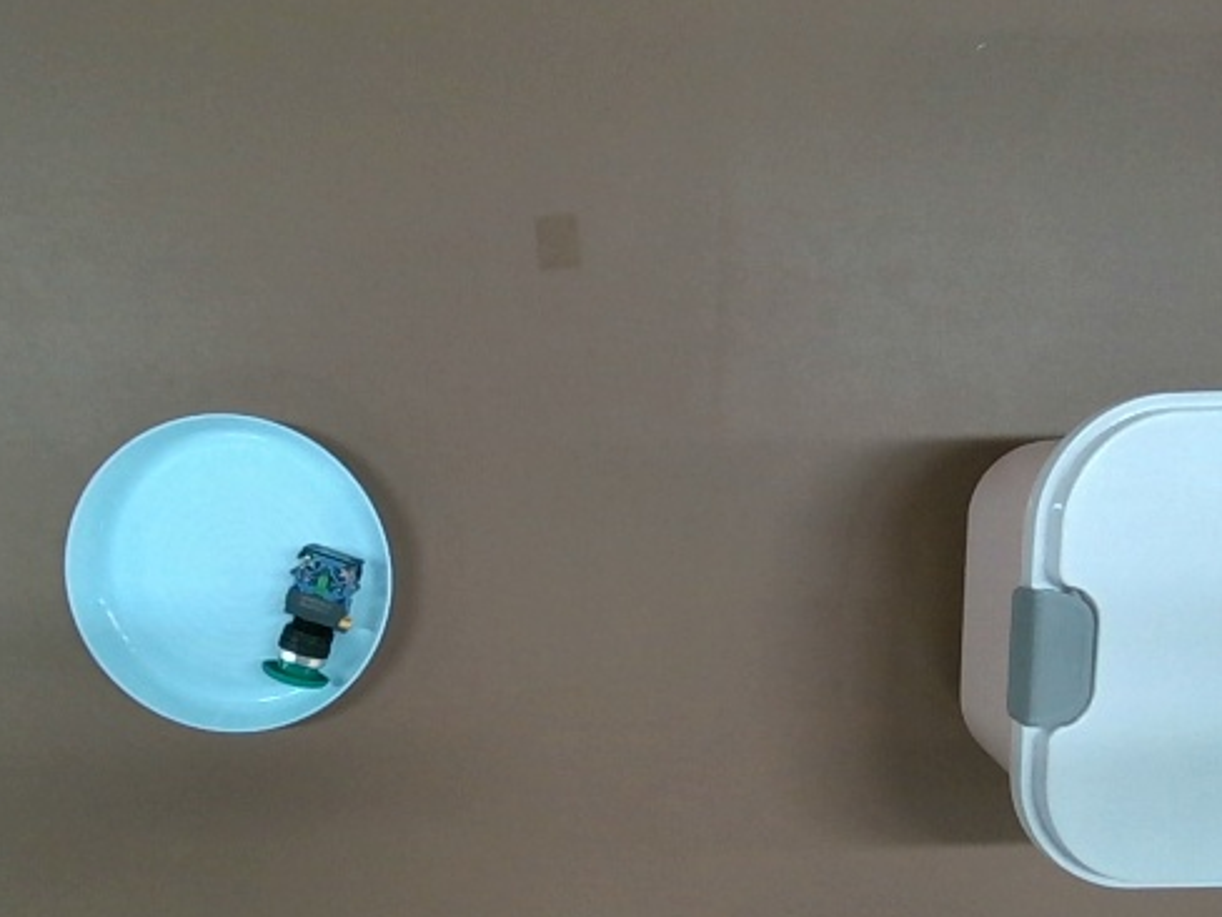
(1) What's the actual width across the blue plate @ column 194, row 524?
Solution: Roughly 18.9 cm.
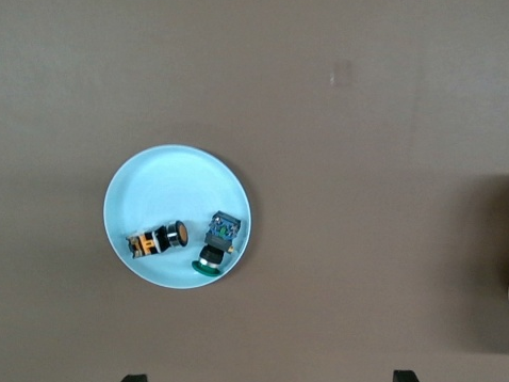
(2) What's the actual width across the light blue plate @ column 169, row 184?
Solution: Roughly 18.6 cm.
